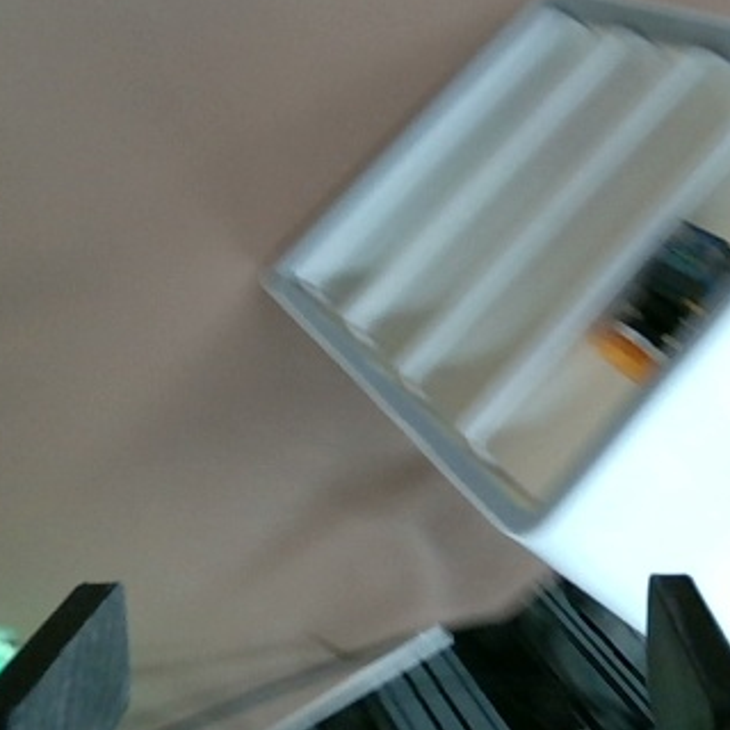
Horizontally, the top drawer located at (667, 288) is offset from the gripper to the right.
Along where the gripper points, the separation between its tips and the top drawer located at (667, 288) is 26.9 cm.
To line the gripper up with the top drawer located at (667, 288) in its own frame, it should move 11.7 cm to the right and 2.8 cm up.
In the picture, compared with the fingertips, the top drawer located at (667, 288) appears higher.
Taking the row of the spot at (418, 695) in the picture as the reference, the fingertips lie above it.
